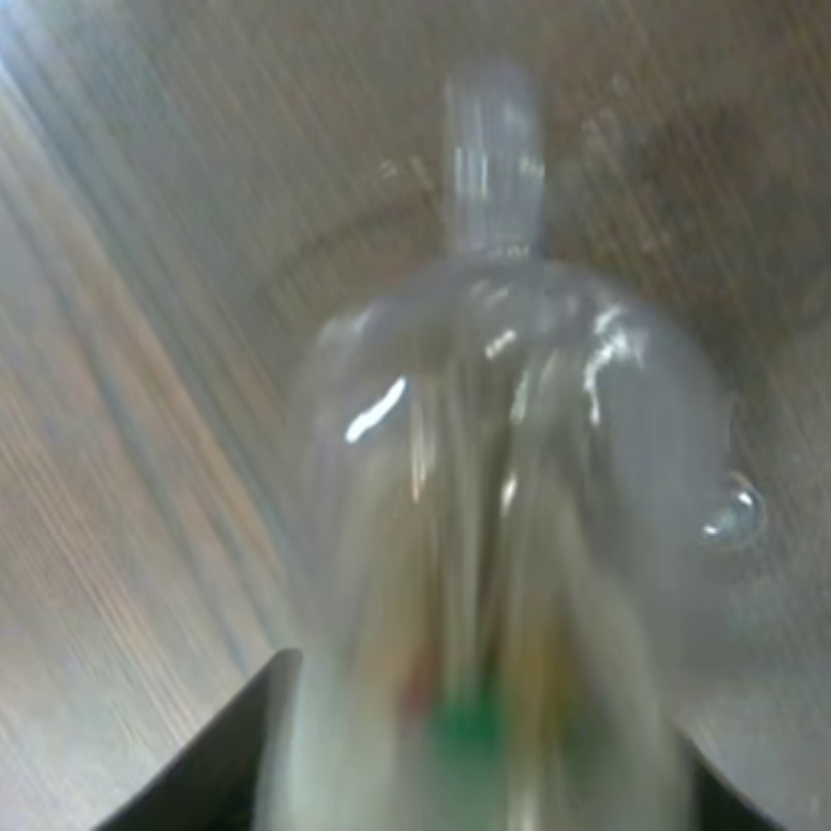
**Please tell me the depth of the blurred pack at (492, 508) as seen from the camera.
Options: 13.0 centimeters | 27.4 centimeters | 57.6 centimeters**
13.0 centimeters

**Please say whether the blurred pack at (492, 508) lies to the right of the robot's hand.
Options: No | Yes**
Yes

